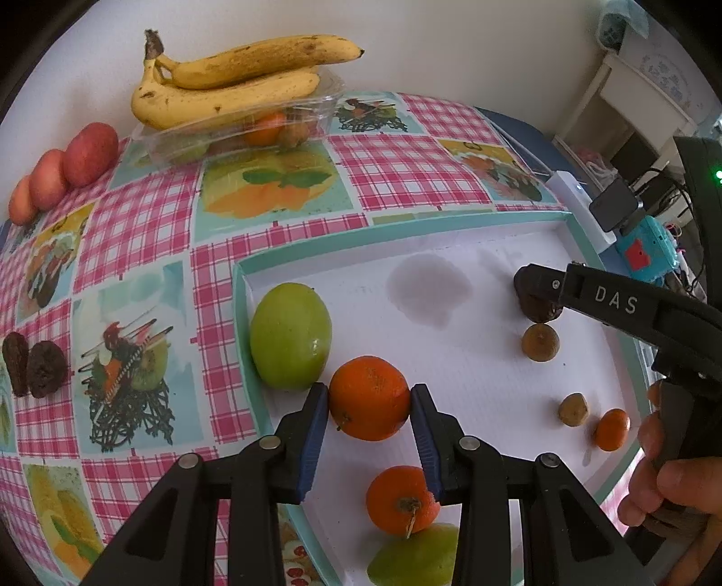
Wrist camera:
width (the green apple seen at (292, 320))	3.7 cm
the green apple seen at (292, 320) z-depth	11.5 cm
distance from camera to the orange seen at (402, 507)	9.8 cm
